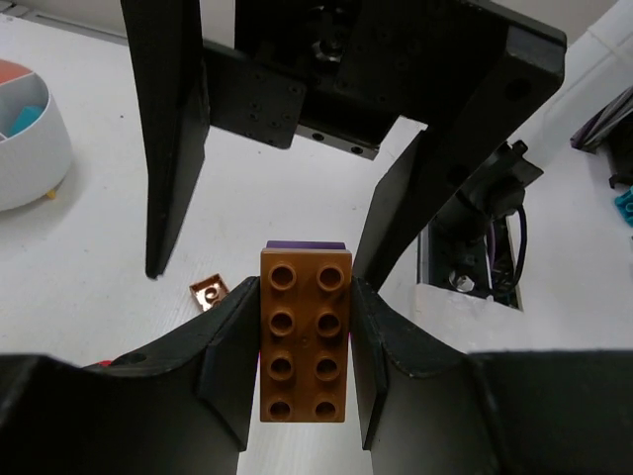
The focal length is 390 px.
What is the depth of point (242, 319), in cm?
10.7
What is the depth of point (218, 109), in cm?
16.7
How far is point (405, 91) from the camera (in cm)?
13.5
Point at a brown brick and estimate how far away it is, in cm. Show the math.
Position in the image: (305, 361)
Edge pixels: (306, 242), (306, 422)
Apparent size = 422 − 242 = 180 px
Real size ≈ 6.5 cm
Distance = focal length × real size ÷ apparent size = 390 × 6.5 ÷ 180 = 14.1 cm
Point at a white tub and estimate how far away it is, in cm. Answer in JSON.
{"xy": [25, 148], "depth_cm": 35.4}
